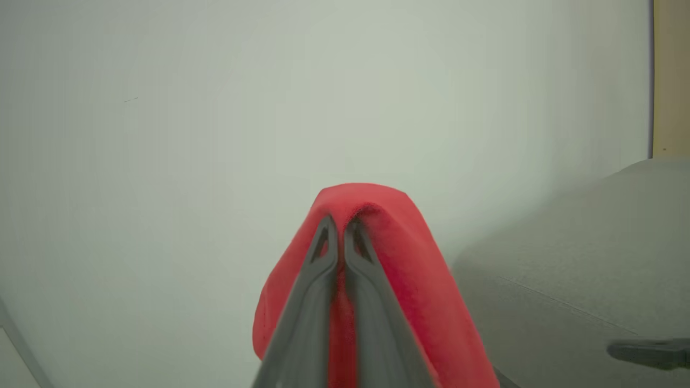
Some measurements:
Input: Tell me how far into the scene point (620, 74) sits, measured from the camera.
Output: 44 in
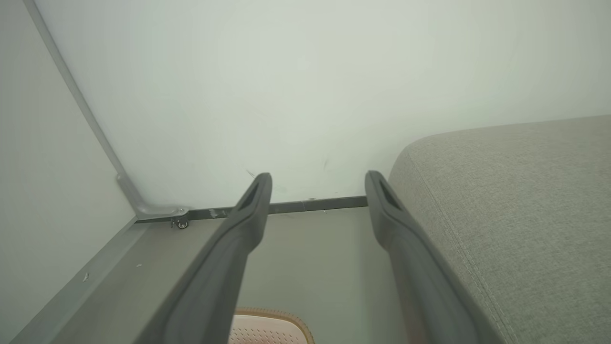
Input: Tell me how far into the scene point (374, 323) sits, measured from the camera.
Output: 21 in
